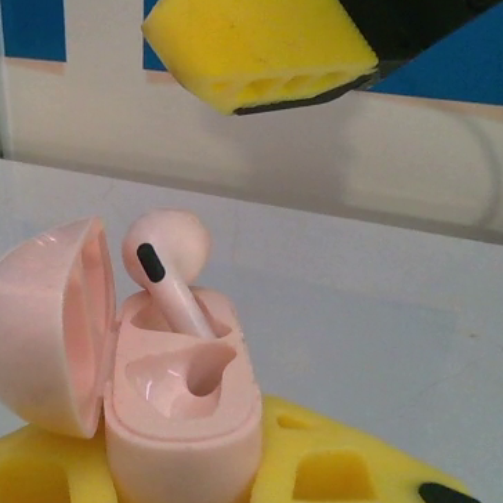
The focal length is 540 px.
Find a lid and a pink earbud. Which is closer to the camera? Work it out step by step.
Lid: at (43, 314), depth ≈ 6.3 cm
Pink earbud: at (166, 248), depth ≈ 9.2 cm
Comparison: 6.3 < 9.2
Closer to the camera: lid
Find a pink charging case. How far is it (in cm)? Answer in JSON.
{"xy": [178, 397], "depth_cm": 7.5}
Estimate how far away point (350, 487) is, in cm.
6.9
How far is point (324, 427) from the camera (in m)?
0.08
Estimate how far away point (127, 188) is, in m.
0.65
